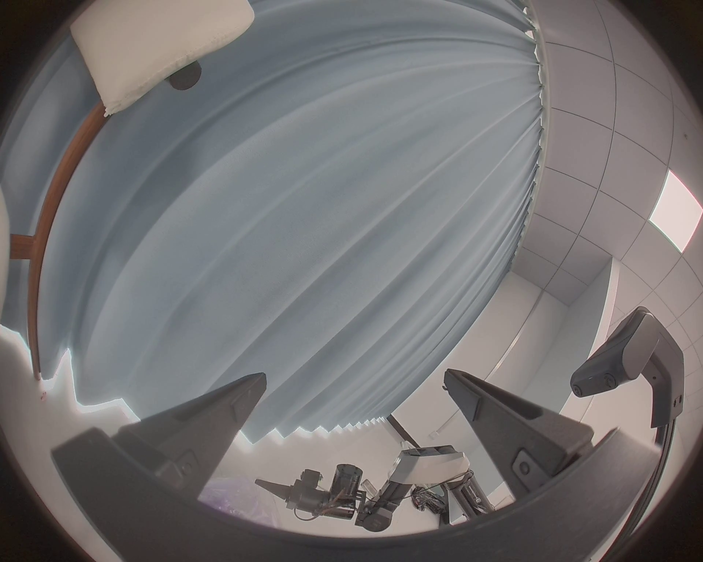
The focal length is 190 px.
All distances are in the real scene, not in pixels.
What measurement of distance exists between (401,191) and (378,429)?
2119mm

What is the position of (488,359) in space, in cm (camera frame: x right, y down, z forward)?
(165.4, 93.2, 188.5)

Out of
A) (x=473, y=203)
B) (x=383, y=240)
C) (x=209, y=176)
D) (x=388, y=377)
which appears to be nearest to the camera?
(x=209, y=176)

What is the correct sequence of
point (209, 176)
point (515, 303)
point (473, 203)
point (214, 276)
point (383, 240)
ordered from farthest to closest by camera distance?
point (515, 303) > point (473, 203) > point (383, 240) > point (214, 276) > point (209, 176)

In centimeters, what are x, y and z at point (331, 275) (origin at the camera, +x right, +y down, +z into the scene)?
(-4.7, -1.5, 43.8)

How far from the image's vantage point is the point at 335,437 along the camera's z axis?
3.331ft

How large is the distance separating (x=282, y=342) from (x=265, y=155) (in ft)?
1.21

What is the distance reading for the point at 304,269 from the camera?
30.3cm

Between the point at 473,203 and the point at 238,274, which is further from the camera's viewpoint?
the point at 473,203

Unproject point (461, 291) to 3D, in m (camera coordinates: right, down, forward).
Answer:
(0.635, 0.057, 1.003)

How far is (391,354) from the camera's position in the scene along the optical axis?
81.5cm

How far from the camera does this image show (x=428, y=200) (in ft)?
1.57

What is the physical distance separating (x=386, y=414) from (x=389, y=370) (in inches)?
54.80

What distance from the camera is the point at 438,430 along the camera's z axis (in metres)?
1.75

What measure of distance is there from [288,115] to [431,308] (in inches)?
33.24

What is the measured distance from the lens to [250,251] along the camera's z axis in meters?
0.29

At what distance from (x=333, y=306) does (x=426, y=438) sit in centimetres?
242.2

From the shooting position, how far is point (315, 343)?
1.398 feet

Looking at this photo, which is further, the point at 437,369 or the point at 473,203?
the point at 437,369

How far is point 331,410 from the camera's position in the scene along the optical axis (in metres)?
0.82

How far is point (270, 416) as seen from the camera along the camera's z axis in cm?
52.8

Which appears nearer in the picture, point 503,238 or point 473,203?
point 473,203

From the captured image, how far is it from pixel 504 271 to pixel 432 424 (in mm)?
2051
